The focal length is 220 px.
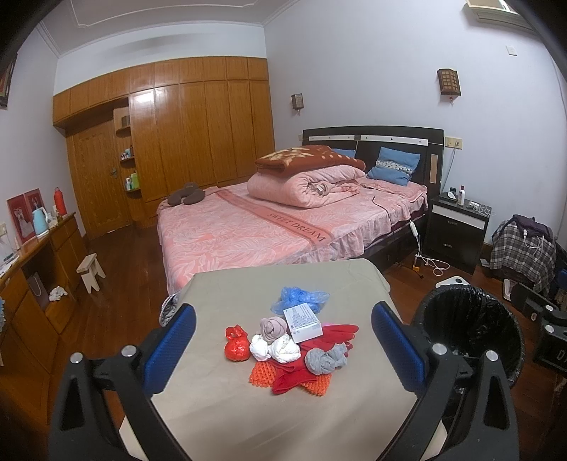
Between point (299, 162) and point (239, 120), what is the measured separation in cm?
246.4

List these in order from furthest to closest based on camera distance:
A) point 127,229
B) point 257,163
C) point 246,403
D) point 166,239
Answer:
point 127,229, point 257,163, point 166,239, point 246,403

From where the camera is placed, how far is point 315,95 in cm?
238.2

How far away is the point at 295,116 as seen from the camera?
2.857m

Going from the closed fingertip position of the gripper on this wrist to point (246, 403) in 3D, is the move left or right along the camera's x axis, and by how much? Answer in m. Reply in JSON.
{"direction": "left", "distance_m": 0.063}

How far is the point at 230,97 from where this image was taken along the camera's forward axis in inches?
109.98

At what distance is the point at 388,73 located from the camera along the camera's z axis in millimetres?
1476

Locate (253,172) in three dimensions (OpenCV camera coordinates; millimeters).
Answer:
(-497, -1166, 3508)

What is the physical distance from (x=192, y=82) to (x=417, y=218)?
11.041 feet

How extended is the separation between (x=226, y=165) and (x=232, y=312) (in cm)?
313.4

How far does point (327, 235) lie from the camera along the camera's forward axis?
1.034m

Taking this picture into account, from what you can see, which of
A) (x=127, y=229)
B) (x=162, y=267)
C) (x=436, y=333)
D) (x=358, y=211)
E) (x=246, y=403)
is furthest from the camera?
(x=127, y=229)

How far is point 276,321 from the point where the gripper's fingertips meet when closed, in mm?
251

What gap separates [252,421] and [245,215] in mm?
1159

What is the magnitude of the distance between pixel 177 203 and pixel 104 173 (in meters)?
2.182

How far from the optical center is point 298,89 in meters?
2.590

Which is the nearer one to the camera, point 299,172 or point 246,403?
point 246,403

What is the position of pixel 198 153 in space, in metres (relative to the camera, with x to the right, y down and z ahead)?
(-1.272, -1.327, 2.894)

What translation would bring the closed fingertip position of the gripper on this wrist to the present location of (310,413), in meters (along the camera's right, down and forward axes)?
(0.044, 0.244, 0.140)

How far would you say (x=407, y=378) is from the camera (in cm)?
6.6

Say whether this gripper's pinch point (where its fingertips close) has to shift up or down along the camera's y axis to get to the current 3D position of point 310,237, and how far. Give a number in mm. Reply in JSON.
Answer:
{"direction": "up", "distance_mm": 54}

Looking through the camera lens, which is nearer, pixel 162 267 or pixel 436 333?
pixel 436 333

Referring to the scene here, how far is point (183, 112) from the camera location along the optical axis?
8.263 ft

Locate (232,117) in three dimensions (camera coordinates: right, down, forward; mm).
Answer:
(-805, -1954, 2953)

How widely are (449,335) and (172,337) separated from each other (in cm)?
68.2

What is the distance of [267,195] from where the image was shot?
150.2 cm

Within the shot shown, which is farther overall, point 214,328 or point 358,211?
point 358,211
